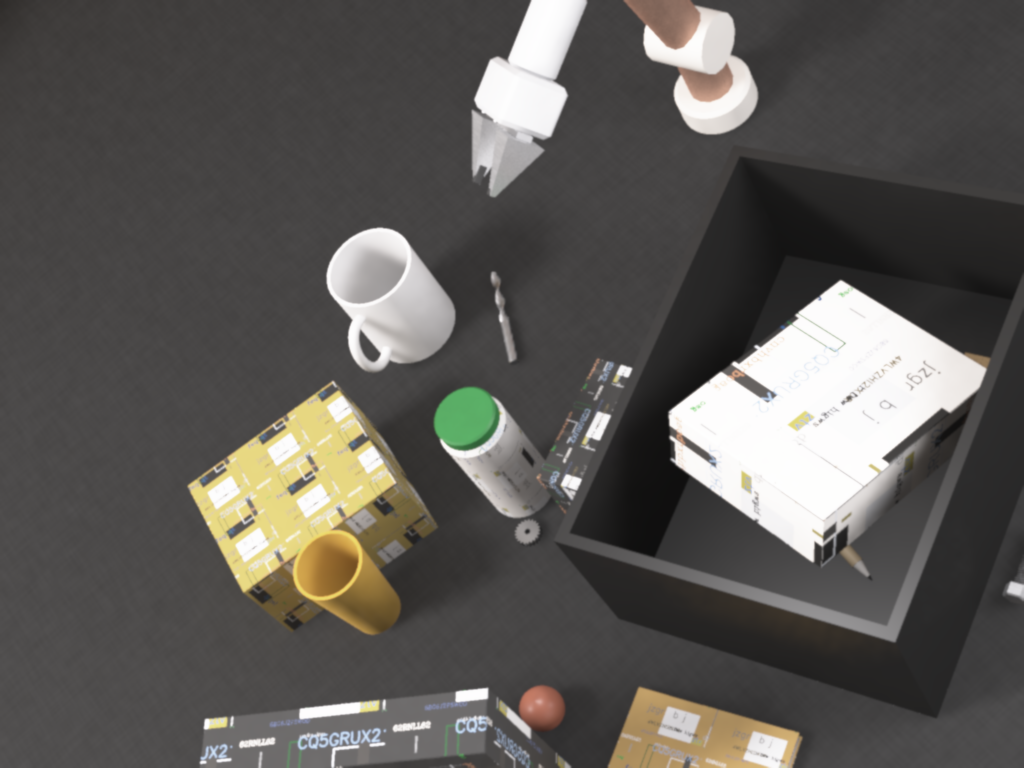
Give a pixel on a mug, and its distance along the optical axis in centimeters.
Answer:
(397, 315), 190.6 centimeters

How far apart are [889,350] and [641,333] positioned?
31.6cm

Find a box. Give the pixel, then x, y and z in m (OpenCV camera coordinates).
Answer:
[827,421], at (0.256, 0.030, 1.591)

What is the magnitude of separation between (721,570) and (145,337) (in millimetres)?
733

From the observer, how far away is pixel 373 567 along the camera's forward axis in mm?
1781

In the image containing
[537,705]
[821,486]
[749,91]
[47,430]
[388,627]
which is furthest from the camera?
[47,430]

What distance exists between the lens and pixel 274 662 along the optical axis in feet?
6.111

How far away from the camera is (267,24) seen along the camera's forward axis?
7.522 ft

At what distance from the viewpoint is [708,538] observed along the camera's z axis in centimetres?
175.4

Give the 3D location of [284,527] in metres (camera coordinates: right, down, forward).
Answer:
(-0.210, 0.132, 1.810)

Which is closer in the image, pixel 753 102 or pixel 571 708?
pixel 571 708

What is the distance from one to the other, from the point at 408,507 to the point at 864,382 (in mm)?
454

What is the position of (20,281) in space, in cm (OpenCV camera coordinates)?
(-56.0, -11.7, 223.6)

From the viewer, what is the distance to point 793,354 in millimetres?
1646

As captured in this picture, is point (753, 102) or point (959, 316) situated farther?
point (753, 102)

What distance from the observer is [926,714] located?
1604 mm

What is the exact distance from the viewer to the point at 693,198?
1.946m

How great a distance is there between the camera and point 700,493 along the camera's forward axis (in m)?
1.779

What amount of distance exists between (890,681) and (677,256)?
52.7 centimetres
